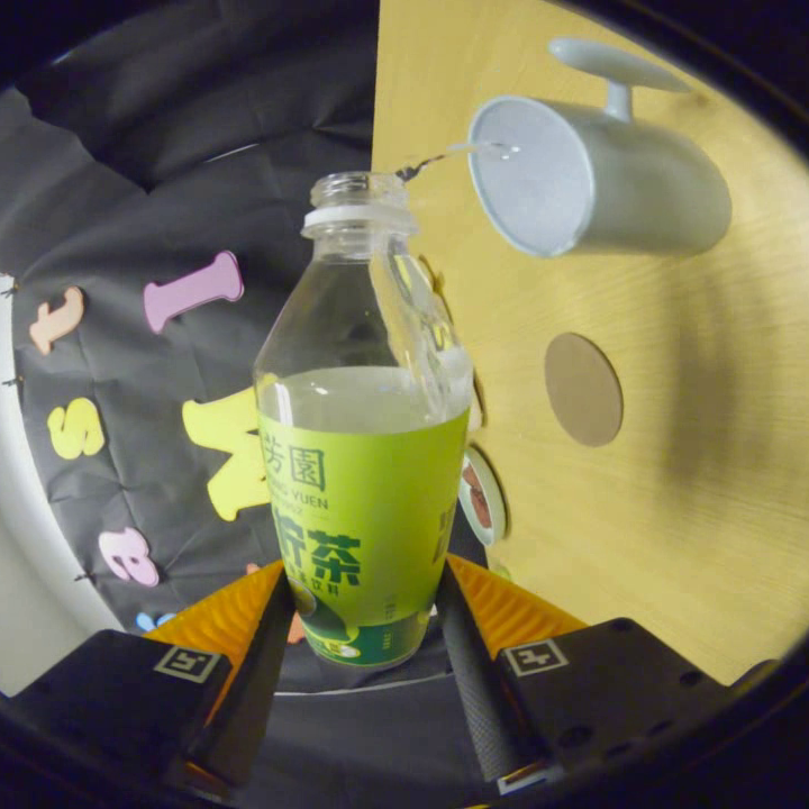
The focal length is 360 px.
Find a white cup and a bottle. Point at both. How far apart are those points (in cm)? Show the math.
White cup: at (608, 187), depth ≈ 6.8 cm
Bottle: at (363, 363), depth ≈ 7.8 cm
Gap in the image plane ≈ 10.0 cm
Depth gap = 7.8 − 6.8 = 1.0 cm
Distance = √(gap in the image plane² + depth gap²) = √(10.0² + 1.0²) = 10.0 cm
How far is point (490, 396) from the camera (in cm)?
54.9
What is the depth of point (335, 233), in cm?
8.4
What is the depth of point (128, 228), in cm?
74.4
